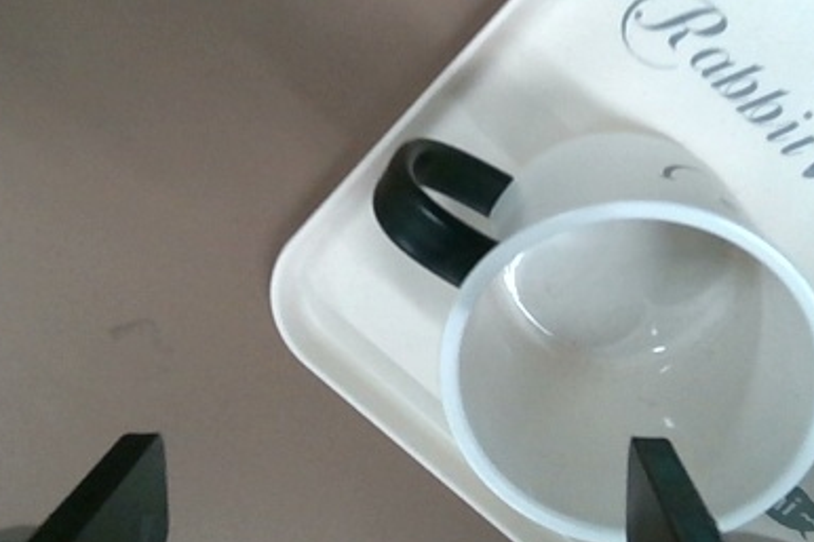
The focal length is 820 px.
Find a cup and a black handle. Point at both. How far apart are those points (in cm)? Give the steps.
Cup: pixel (621, 313), depth ~ 28.3 cm
Black handle: pixel (429, 235), depth ~ 20.9 cm
Gap in the image plane ~ 7.2 cm
Depth gap = 28.3 - 20.9 = 7.4 cm
Total distance = sqrt(gap in the image plane**2 + depth gap**2) = sqrt(7.2**2 + 7.4**2) = 10.3 cm
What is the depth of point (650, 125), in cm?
26.2
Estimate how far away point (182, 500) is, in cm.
33.4
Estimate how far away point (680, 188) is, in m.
0.202
